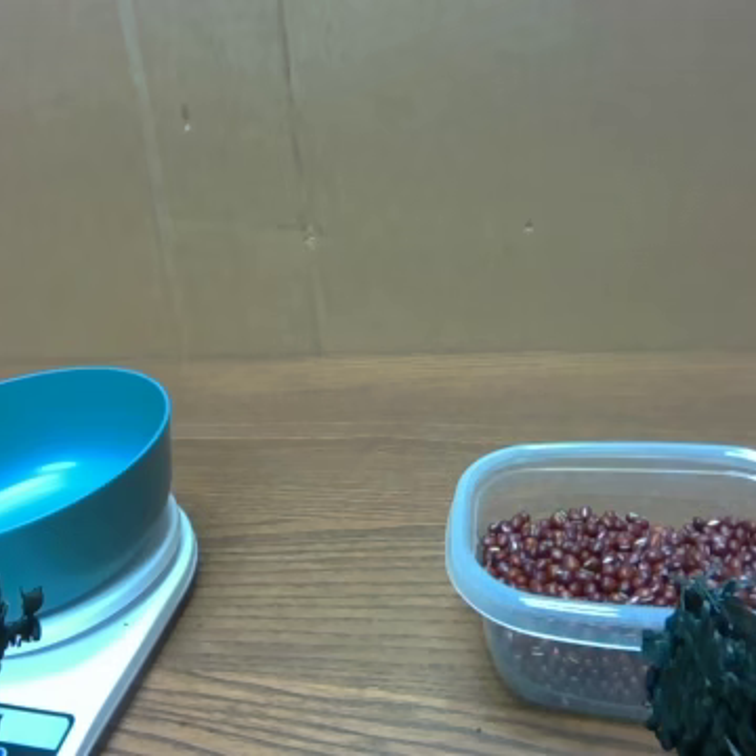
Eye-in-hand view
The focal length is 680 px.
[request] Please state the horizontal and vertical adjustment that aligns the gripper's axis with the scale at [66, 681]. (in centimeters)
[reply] 12.3 cm to the left, then 17.9 cm down
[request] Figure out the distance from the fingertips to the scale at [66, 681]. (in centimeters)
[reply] ~26.1 cm
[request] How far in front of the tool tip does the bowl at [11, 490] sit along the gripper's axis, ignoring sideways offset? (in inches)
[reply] ~10.6 in
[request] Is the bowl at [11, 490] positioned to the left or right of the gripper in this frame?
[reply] left
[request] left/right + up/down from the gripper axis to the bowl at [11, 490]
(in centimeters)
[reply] 19.9 cm to the left, then 16.2 cm down
